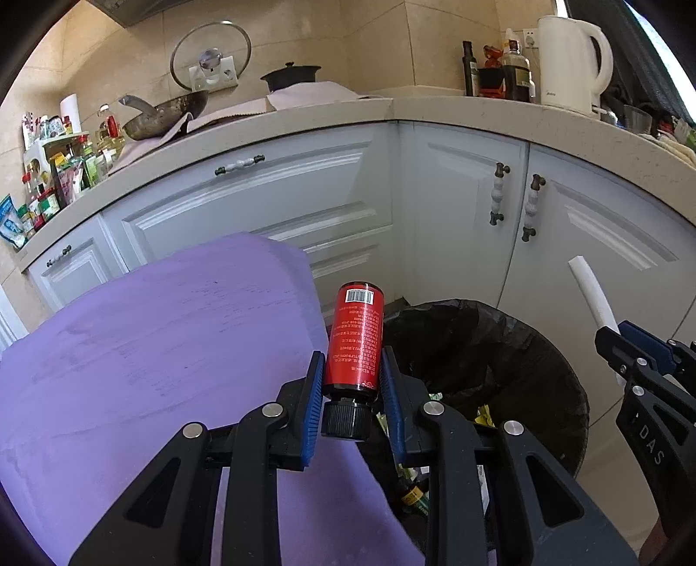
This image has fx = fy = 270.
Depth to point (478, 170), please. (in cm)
Around 43.5 centimeters.
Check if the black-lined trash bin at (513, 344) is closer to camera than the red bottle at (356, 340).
No.
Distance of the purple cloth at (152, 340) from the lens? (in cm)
Around 20.8 centimeters.
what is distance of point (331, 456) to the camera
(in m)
Around 0.125 meters.
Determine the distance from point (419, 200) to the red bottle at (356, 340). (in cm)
Around 63.1 centimeters.
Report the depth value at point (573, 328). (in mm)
Around 334 millimeters.
